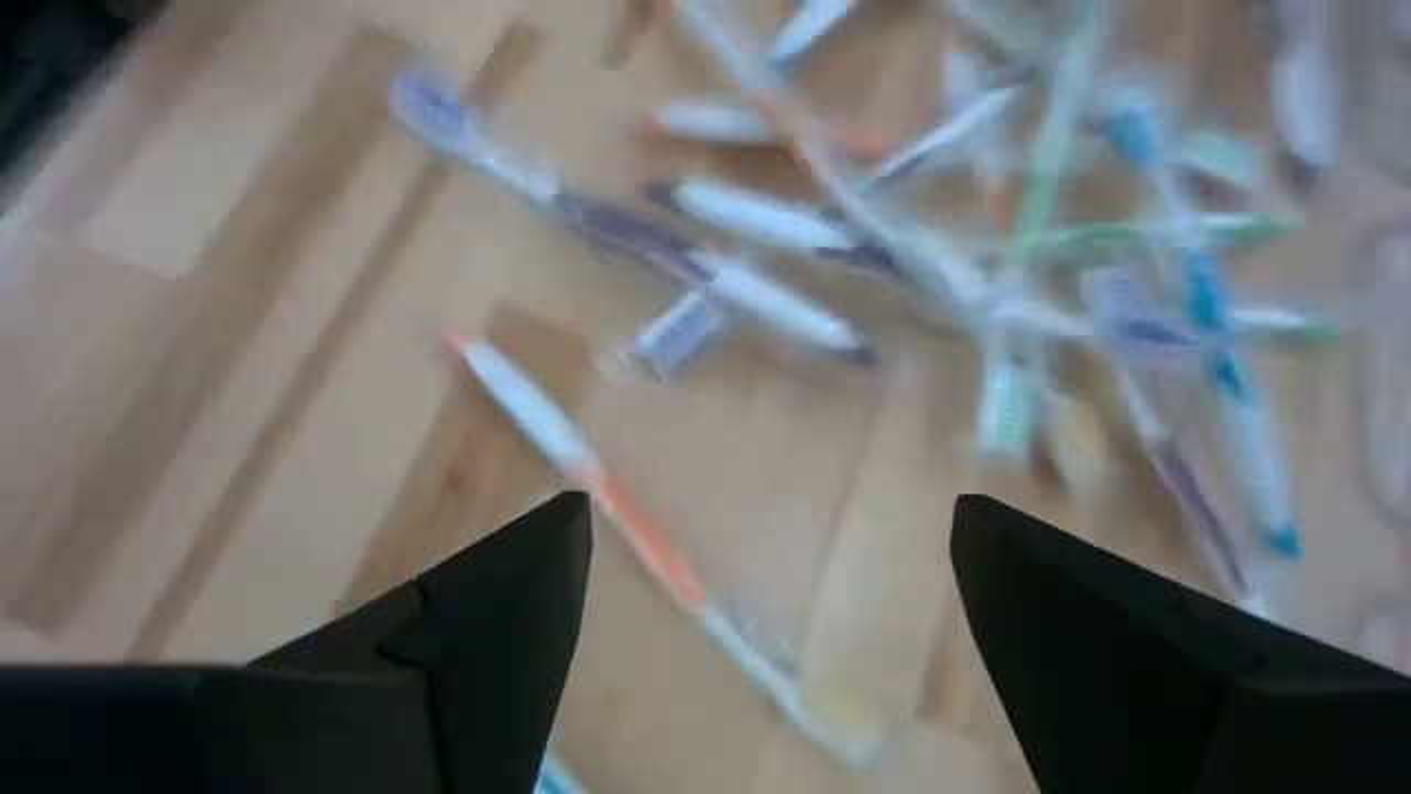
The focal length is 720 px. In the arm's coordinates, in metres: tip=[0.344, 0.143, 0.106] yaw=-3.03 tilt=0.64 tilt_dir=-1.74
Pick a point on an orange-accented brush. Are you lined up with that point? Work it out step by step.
Orange-accented brush: pixel (644, 537)
Where the gripper would land if lowered straight down: (662, 555)
Error right in the image ≈ -0.005 m
Error up in the image ≈ 0.006 m
Image right, in the arm's axes = (cos(yaw), sin(yaw)) = (cos(-3.03), sin(-3.03)) = (-0.994, -0.111)
Image up, in the arm's axes = (-sin(yaw), cos(yaw)) = (0.111, -0.994)
Move = error right × image right + error up × image up = -0.005 × (-0.994, -0.111) + 0.006 × (0.111, -0.994) = (0.006, -0.005) m
New position = tip + move = (0.344, 0.143) + (0.006, -0.005) = (0.350, 0.138) m
Length of the move = √(0.006² + (-0.005)²) = 0.008 m
Lined up (within 0.02 m)? 0.008 < 0.02, so yes
